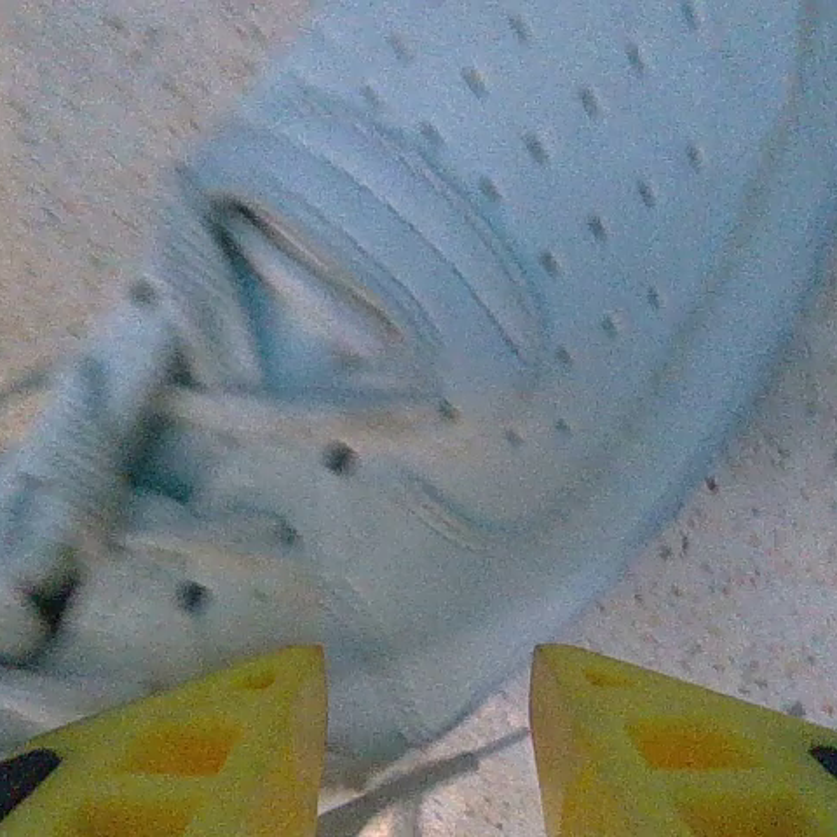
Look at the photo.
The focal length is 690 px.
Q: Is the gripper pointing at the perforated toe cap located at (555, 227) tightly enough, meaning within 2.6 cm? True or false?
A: false
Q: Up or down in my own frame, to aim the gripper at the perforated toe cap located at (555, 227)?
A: up
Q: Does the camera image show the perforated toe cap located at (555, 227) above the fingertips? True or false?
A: true
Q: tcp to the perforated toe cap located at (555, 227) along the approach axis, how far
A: 1.1 cm
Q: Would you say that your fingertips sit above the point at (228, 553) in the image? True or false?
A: false
